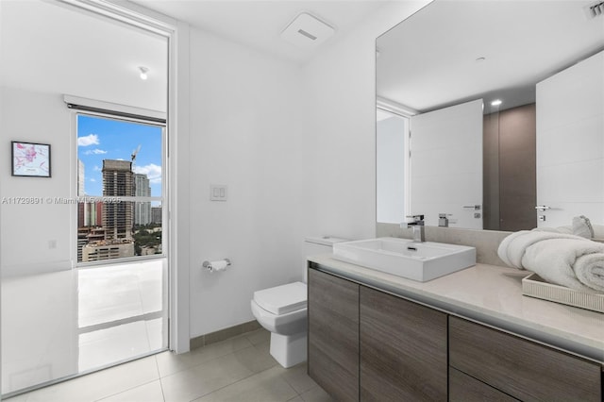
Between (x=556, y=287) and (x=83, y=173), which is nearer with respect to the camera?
(x=556, y=287)

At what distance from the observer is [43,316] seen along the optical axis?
2.36 metres

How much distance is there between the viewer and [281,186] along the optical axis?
2.40 m

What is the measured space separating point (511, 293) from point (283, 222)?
178cm

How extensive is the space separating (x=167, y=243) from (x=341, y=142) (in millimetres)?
1571

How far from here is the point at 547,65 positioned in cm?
113

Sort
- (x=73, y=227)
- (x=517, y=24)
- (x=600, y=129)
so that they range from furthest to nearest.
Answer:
1. (x=73, y=227)
2. (x=517, y=24)
3. (x=600, y=129)

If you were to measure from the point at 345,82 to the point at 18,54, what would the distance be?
10.2 feet

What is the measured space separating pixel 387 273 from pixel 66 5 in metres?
2.44

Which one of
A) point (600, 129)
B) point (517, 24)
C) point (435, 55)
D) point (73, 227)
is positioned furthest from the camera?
point (73, 227)

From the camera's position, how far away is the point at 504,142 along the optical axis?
1.26 m

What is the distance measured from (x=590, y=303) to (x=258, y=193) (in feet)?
6.52

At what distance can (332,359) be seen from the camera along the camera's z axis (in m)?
1.28

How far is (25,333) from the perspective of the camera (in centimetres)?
207

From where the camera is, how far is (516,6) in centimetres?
119

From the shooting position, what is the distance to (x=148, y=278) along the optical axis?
350 centimetres

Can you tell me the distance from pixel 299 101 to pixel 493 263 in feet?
6.70

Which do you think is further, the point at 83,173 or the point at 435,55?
the point at 83,173

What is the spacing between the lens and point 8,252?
3.23m

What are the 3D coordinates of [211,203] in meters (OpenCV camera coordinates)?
(-0.71, 0.02, 2.04)

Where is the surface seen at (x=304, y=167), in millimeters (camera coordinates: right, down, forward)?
(23, -325, 2496)

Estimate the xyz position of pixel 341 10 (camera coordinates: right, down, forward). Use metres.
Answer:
(0.27, -1.33, 1.80)

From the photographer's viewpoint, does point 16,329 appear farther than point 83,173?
No
